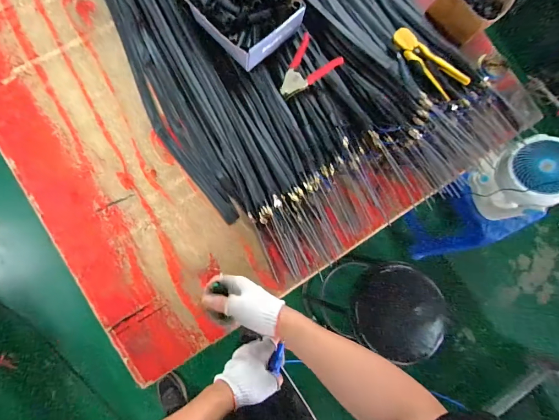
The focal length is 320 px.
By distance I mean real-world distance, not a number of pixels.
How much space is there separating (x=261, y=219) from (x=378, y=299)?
613mm

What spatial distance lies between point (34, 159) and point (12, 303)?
104.6 cm

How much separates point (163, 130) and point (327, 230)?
45.1 cm

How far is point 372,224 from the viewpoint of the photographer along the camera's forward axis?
0.800 meters

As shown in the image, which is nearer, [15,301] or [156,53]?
[156,53]

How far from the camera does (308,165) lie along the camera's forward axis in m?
0.744

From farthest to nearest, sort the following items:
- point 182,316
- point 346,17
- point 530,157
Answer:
point 530,157, point 346,17, point 182,316

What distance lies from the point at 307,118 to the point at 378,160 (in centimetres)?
20.4

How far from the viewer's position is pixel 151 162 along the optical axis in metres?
0.738

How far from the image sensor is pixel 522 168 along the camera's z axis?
1.053m

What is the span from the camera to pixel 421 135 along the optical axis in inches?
31.29

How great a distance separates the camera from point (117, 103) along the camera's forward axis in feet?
2.427

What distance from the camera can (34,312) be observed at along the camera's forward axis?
1385 mm

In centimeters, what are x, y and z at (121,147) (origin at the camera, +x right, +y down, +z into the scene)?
(-37.0, -14.4, 73.2)

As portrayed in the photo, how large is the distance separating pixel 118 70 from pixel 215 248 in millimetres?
485

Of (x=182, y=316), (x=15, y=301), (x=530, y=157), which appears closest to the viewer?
(x=182, y=316)

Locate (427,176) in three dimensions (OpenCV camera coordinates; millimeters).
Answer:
(361, -83, 817)

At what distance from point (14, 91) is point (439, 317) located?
4.088 ft

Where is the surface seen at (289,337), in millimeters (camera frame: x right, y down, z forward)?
(15, 209, 534)

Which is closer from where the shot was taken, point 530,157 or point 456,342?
point 530,157

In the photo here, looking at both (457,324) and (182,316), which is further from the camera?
(457,324)

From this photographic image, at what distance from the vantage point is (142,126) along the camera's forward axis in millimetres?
743

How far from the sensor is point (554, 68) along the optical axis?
2217 mm
